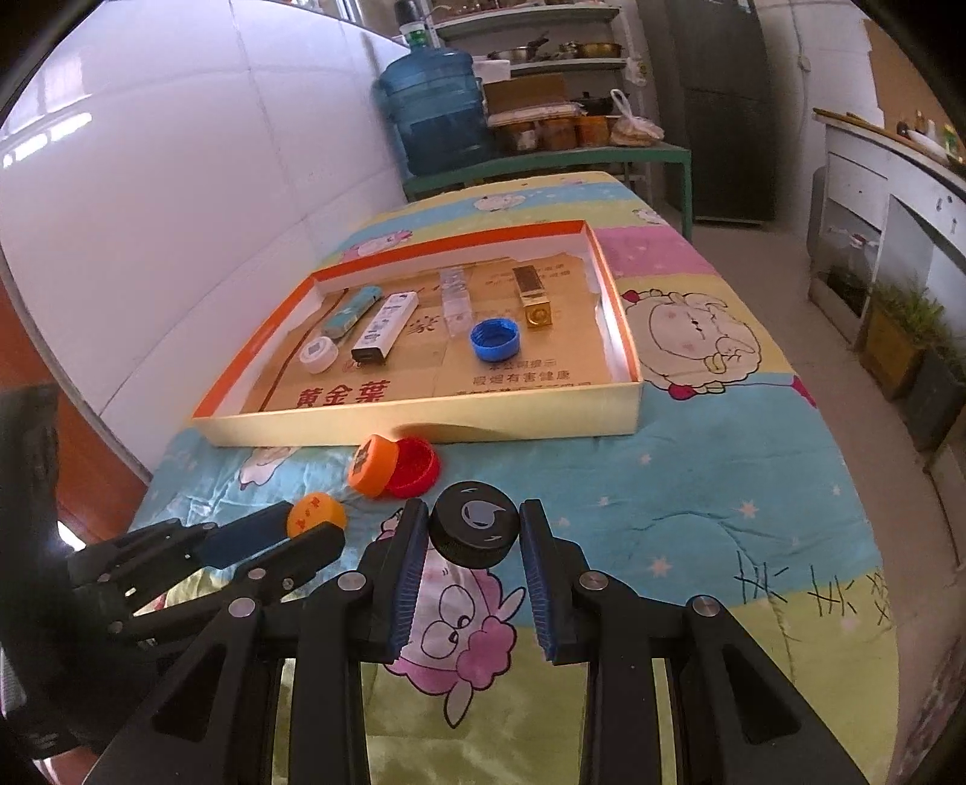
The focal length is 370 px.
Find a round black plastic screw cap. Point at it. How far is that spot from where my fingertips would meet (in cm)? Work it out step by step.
Where the fingertips would meet: at (479, 515), depth: about 12.9 cm
Round black plastic screw cap: at (475, 531), depth: about 11.6 cm
Ahead = object depth - fingertip depth = 11.6 - 12.9 = -1.3 cm
Right of the fingertips: about -0.1 cm
Down from the fingertips: about 0.1 cm
Straight-line distance = sqrt(ahead^2 + right^2 + down^2) = sqrt((-1.3)^2 + (-0.1)^2 + 0.1^2) = 1.3 cm
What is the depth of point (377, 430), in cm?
19.1
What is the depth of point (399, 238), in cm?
49.2
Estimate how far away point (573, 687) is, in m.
0.101
